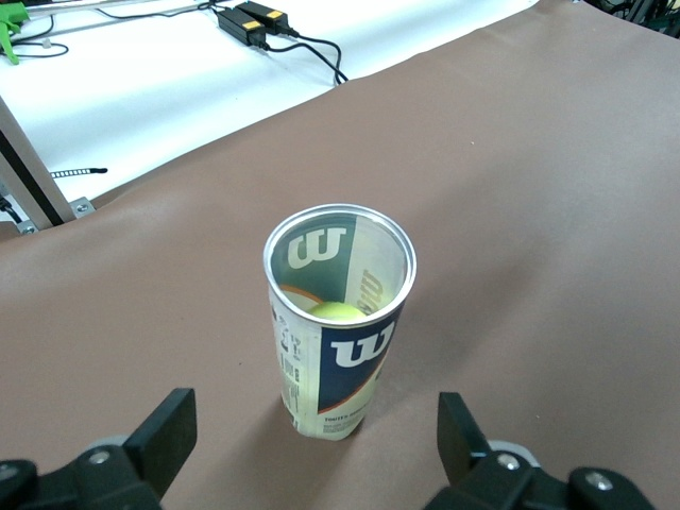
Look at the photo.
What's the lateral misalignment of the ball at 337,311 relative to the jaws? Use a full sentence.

The off-center distance of the ball at 337,311 from the gripper centerline is 0.6cm to the right.

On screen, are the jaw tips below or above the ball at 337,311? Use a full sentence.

The jaw tips appear below the ball at 337,311 in the photo.

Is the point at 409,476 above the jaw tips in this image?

No.

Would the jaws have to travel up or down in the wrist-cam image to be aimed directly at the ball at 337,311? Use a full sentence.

Judging by the wrist camera, the tool tip reaches alignment with the ball at 337,311 by moving up.

